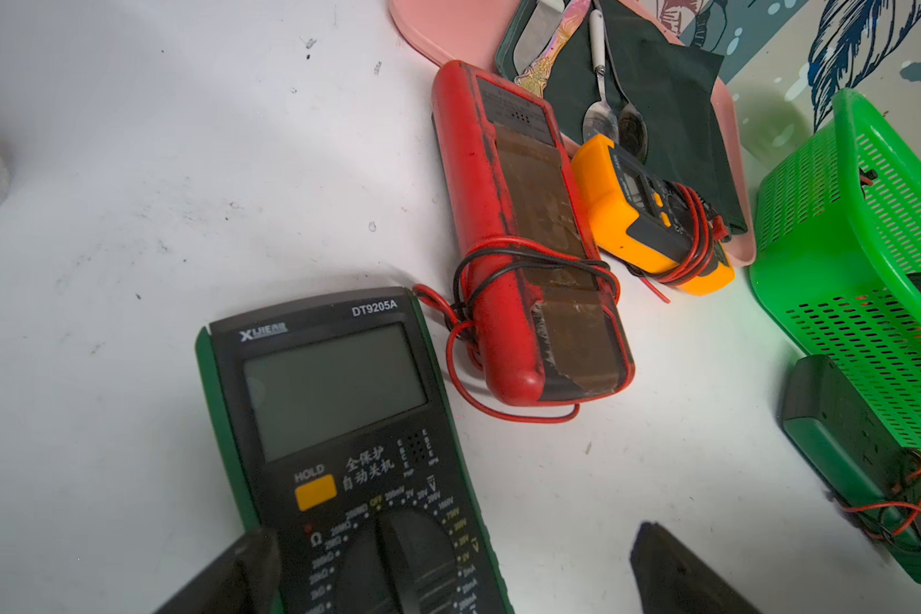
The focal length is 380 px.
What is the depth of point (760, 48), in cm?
43.2
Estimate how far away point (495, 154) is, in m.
0.20
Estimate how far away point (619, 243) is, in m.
0.24
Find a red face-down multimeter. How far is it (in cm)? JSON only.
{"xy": [536, 287], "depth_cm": 17.6}
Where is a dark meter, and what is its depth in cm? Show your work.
Position in the image: (331, 415)
Edge pixels: (252, 528), (465, 469)
Size in pixels = √((465 − 252)² + (528 − 469)²) = 221 px
Real size ≈ 7.6 cm
Depth = focal length × real size / size in pixels = 380 × 7.6 / 221 = 13.1 cm
